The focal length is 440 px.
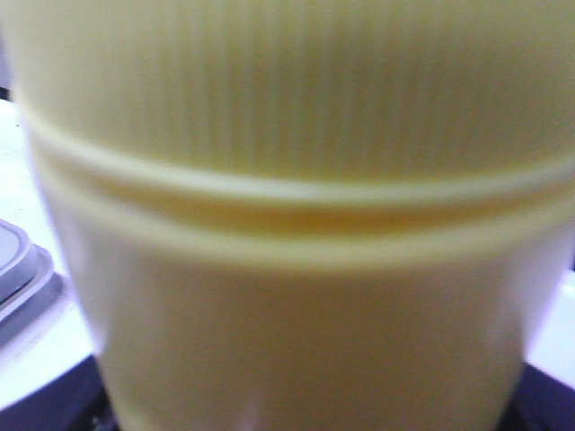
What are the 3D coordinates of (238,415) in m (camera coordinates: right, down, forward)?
(-0.007, 0.033, 0.071)

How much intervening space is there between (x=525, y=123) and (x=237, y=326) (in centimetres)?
18.3

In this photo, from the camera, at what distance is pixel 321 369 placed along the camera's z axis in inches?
3.14

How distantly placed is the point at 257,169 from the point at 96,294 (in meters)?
0.088

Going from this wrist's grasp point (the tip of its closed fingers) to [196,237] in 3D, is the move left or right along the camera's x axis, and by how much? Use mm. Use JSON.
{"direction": "left", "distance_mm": 33}

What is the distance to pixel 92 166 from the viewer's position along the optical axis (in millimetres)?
211

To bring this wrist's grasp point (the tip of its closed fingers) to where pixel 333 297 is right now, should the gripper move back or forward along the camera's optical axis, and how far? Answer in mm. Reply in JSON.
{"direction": "back", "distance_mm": 31}

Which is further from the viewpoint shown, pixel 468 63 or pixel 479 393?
pixel 468 63

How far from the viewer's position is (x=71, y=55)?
16.6 centimetres

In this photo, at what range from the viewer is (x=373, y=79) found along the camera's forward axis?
0.169 metres

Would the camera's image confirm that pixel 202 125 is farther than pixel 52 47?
Yes

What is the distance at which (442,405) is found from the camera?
0.216ft

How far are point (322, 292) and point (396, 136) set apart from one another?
115 mm

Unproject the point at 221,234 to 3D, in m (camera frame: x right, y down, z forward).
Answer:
(-0.022, 0.011, 0.156)

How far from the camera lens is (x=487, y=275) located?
0.176m

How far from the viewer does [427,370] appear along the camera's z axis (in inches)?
2.93

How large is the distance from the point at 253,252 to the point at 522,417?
8.1 centimetres

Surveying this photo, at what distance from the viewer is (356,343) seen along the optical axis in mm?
81

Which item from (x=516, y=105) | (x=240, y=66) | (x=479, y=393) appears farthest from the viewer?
(x=516, y=105)

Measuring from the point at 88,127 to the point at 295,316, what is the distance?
161mm

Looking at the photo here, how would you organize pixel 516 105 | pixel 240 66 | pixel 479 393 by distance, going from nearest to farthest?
pixel 479 393 → pixel 240 66 → pixel 516 105

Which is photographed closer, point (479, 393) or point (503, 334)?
point (479, 393)

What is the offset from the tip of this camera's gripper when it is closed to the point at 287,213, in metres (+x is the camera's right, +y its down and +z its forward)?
(-0.002, -0.029, 0.052)

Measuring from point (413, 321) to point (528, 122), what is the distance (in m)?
0.162

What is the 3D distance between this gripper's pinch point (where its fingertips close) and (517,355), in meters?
0.072

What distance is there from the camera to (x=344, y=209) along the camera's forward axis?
0.579 ft

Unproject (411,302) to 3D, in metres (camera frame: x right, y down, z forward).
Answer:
(0.025, 0.019, 0.087)
